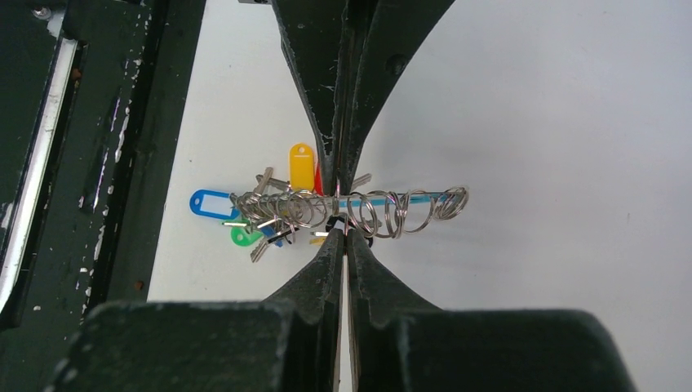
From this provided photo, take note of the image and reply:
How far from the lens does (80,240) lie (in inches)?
10.82

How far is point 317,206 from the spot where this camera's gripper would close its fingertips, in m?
0.032

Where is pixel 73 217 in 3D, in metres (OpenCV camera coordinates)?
(-0.219, 0.017, 0.275)

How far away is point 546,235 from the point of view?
40.0cm

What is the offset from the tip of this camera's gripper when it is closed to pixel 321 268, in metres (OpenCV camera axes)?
(-0.006, 0.003, -0.050)

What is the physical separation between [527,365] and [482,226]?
372mm

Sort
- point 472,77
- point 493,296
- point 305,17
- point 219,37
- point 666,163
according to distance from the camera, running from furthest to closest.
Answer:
1. point 666,163
2. point 472,77
3. point 493,296
4. point 219,37
5. point 305,17

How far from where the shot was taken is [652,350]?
0.420 meters

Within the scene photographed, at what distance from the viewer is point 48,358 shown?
0.853 feet

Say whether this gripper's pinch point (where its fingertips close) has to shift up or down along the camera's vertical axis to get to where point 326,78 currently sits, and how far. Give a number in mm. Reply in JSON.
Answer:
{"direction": "up", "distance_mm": 57}

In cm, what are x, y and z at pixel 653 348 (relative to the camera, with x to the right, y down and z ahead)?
(36.8, 18.3, 42.1)

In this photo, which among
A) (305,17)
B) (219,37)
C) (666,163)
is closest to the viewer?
(305,17)

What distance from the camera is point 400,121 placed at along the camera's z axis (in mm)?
367

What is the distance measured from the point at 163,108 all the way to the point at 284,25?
0.258m

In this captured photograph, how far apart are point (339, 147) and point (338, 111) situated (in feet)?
0.065

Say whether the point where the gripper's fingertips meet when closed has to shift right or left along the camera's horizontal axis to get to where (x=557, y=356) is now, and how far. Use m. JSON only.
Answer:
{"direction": "right", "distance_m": 0.020}

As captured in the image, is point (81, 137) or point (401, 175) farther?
point (401, 175)

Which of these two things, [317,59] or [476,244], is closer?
[317,59]

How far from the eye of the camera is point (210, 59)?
0.321 m

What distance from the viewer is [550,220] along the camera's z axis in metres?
0.404

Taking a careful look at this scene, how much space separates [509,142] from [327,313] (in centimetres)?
39.1

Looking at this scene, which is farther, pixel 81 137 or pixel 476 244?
pixel 476 244

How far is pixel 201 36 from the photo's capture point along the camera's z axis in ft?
1.053

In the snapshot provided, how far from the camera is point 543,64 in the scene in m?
0.429

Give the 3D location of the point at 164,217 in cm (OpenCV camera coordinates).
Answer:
(-15.7, 1.8, 29.6)

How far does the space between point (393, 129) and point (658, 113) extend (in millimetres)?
393

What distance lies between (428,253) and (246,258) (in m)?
0.177
